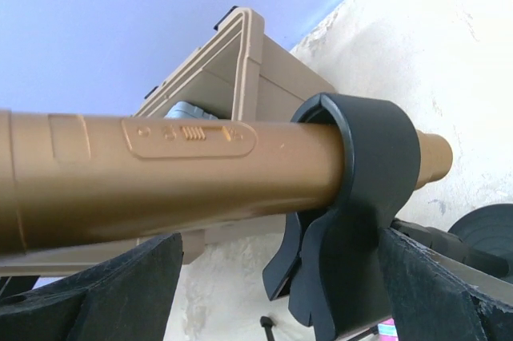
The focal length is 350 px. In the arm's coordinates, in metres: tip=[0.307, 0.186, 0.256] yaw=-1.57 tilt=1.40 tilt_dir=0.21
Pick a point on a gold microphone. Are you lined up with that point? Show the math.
Gold microphone: at (151, 175)
Going straight down, the gripper lands at: (499, 314)
Offset right in the image ≈ 0.025 m (measured in the arm's xy plane; from this camera angle, the point appears left of the landing spot)
Offset up in the image ≈ 0.003 m
Image right, in the arm's axes = (cos(yaw), sin(yaw)) = (cos(-1.57), sin(-1.57)) = (0.001, -1.000)
Image up, in the arm's axes = (-sin(yaw), cos(yaw)) = (1.000, 0.001)
Move = offset right · image right + offset up · image up = 0.025 · (0.001, -1.000) + 0.003 · (1.000, 0.001) = (0.003, -0.025) m
Target = tip + move = (0.307, 0.186) + (0.003, -0.025) = (0.310, 0.161) m
Distance to move = √(0.003² + (-0.025)²) = 0.025 m
Lined up (within 0.02 m)? 0.025 ≥ 0.02, so no
